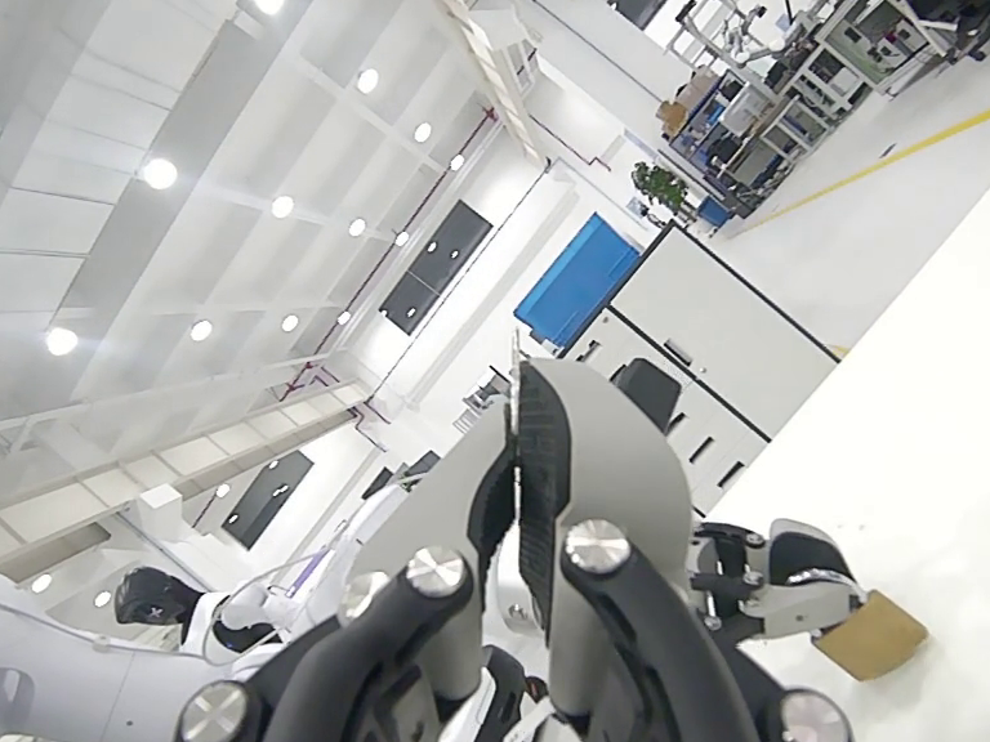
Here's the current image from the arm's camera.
The estimated depth of the lock from the camera is 31.5 cm.
The breadth of the lock is about 4.4 cm.
